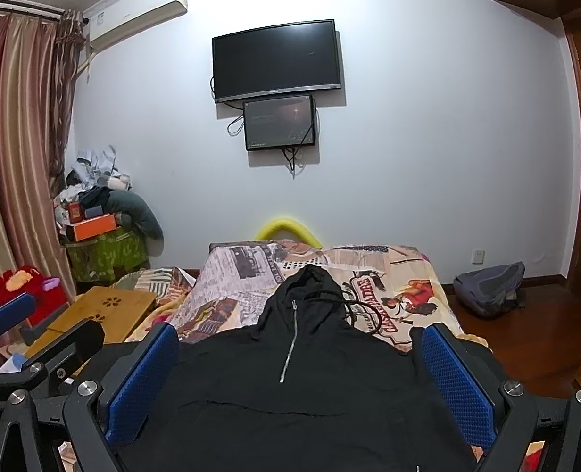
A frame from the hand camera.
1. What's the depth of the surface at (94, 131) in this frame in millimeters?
1781
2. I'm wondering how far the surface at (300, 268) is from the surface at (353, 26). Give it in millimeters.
1450
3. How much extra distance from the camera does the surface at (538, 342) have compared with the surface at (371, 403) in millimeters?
644
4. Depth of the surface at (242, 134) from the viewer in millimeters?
1646
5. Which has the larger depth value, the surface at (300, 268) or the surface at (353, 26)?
surface at (353, 26)
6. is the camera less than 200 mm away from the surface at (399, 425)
nope
